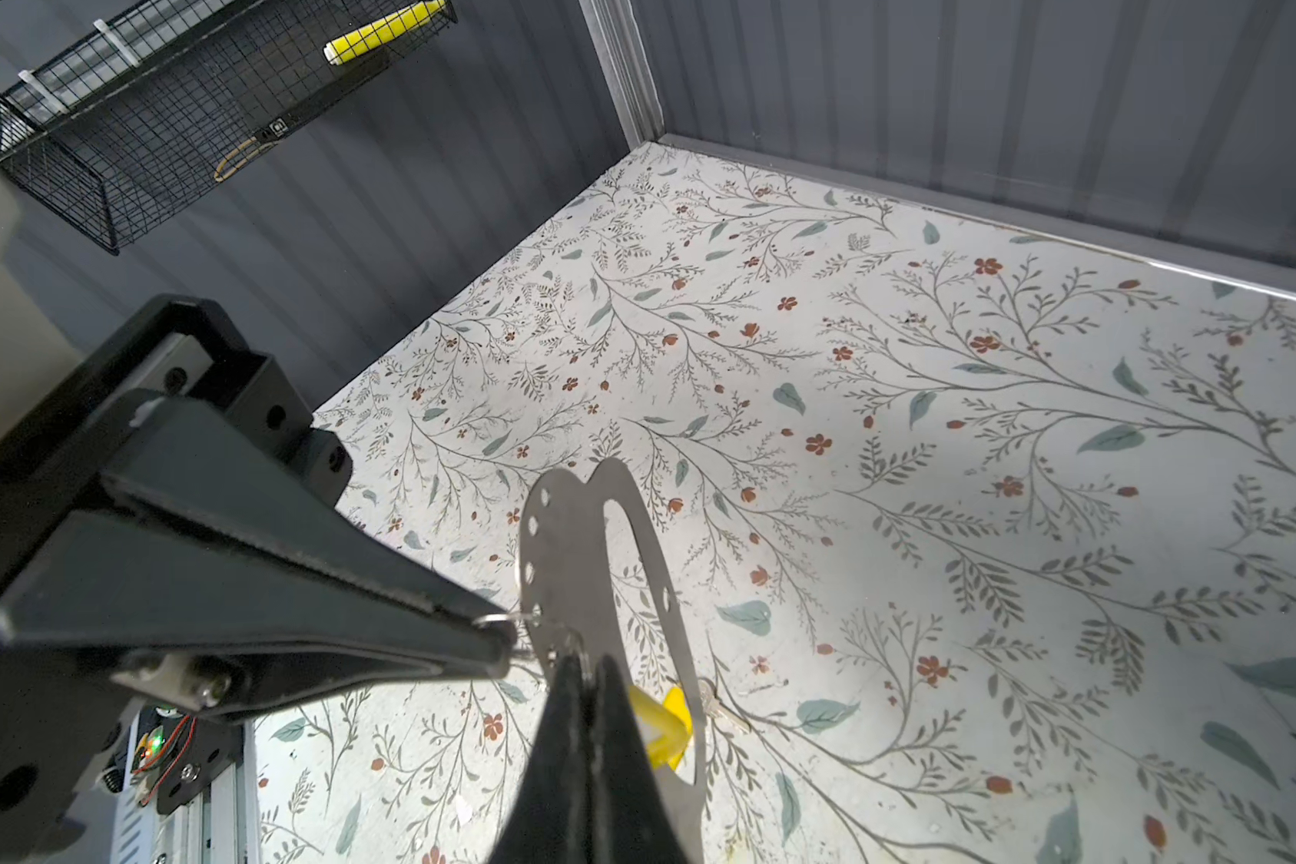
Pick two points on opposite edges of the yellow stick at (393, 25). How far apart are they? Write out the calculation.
Real span ≈ 11.9 cm
Edge pixels: (325, 57), (445, 2)
Span in pixels = √((445 - 325)² + (57 - 2)²) = 132 px
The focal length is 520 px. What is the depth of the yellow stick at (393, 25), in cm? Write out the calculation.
Depth = focal length · real span / span in pixels = 520 · 11.9 / 132 = 46.9 cm
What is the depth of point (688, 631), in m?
0.330
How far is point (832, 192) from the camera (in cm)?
52.8
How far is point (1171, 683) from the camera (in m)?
0.233
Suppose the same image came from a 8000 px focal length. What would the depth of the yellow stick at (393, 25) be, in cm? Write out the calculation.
Depth = focal length · real span / span in pixels = 8000 · 11.9 / 132 = 721.2 cm
